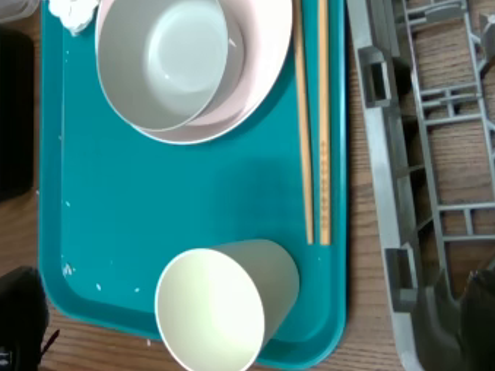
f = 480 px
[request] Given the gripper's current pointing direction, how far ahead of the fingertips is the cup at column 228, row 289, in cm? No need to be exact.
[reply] 15 cm or so.
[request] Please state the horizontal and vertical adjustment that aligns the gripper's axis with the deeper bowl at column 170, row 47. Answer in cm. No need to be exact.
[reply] You'd move 7 cm to the left and 4 cm down.
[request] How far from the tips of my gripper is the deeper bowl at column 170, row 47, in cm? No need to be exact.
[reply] 32 cm in a straight line.
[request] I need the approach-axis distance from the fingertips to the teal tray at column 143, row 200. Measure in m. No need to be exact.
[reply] Roughly 0.27 m ahead of the tips.
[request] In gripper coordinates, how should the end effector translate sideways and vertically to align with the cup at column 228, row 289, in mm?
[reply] To center the cup at column 228, row 289 on the tool axis, the gripper moves 15 mm to the left and 144 mm down.
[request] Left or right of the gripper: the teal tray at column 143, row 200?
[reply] I'd say left.
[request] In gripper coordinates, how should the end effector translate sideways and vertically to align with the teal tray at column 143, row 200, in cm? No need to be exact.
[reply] Aligning the claw with the teal tray at column 143, row 200 in the gripper's own frame takes 10 cm to the left and 16 cm down.
